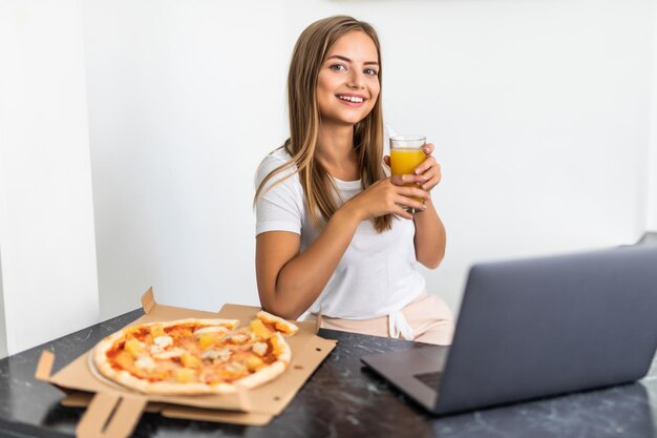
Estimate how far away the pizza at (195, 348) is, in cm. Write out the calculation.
Endpoints: (93, 365), (290, 347)
Real size: about 32.3 cm
Size in the image = sqrt((290 - 93)^2 + (365 - 347)^2) = 198 px
Focal length: about 740 px
Depth = focal length * real size / size in the image = 740 * 32.3 / 198 = 120.7 cm
